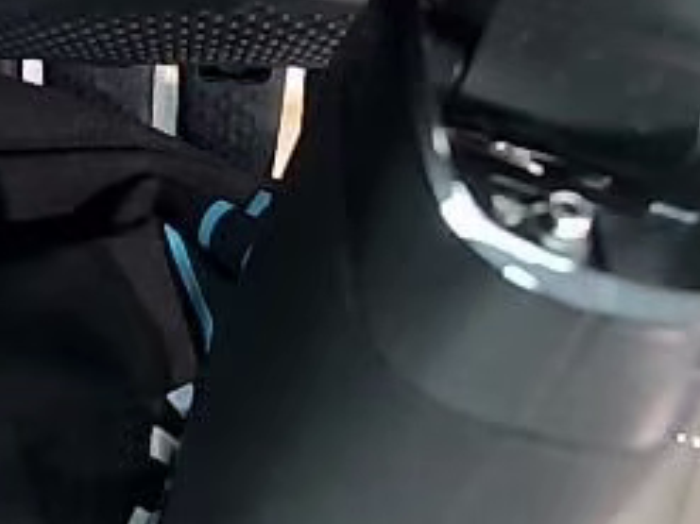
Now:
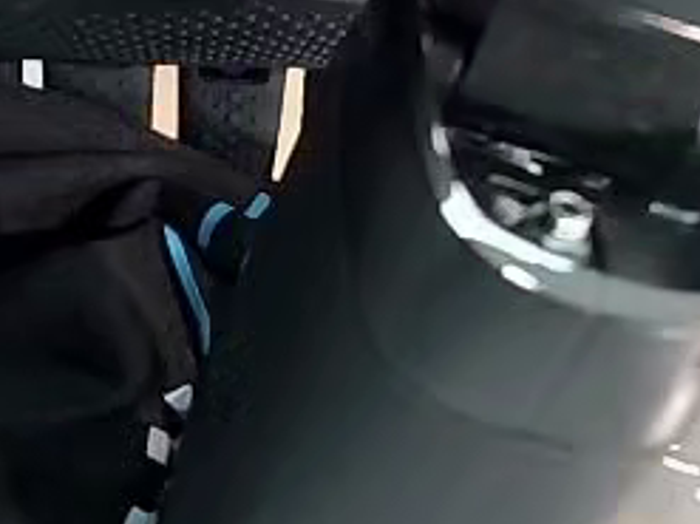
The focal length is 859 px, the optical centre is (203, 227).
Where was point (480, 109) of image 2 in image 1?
on the gripper
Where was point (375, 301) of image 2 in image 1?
on the gripper
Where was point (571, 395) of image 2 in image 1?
on the gripper
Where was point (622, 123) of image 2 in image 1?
on the gripper
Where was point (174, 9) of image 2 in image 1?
on the gripper
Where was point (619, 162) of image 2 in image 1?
on the gripper
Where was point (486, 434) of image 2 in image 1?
on the gripper
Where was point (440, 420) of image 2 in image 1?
on the gripper
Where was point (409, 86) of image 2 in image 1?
on the gripper
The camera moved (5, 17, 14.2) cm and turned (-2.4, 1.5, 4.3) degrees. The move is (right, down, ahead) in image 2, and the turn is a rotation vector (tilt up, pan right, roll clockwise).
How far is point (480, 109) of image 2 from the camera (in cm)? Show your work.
Same point in image 1: it moves with the camera, so can't triangulate
Depth by eye ≈ 6.4 cm
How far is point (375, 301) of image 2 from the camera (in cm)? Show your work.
Same point in image 1: it moves with the camera, so can't triangulate
Depth by eye ≈ 6.4 cm
